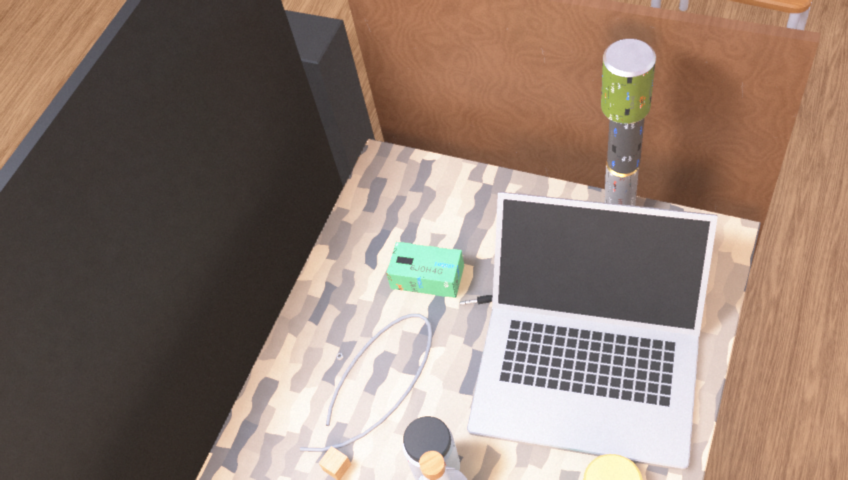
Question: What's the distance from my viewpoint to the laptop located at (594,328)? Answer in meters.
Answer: approximately 1.51 m

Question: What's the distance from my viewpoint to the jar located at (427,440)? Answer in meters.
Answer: approximately 1.33 m

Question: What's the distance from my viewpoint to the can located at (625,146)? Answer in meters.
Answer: approximately 1.46 m

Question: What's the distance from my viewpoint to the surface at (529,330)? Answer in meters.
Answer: approximately 1.52 m

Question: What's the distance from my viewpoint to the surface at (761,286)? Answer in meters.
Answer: approximately 2.55 m

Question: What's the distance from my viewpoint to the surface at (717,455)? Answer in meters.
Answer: approximately 2.31 m

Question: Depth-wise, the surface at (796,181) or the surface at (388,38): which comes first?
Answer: the surface at (388,38)

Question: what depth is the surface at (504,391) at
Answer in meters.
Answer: approximately 1.47 m

